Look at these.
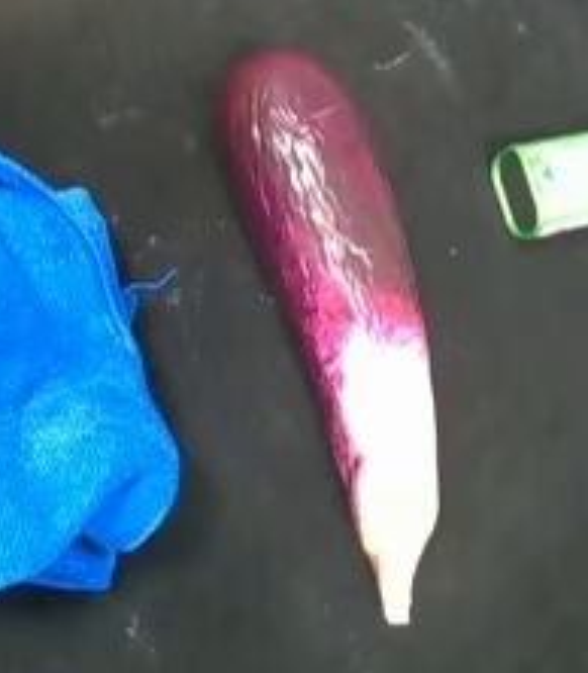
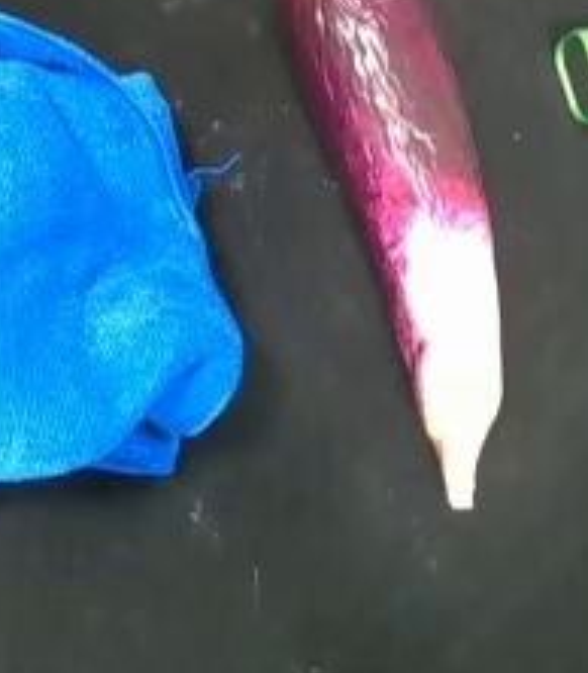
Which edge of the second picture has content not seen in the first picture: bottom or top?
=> bottom
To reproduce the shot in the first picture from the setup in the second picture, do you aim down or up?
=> up
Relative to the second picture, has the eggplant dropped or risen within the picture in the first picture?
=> dropped
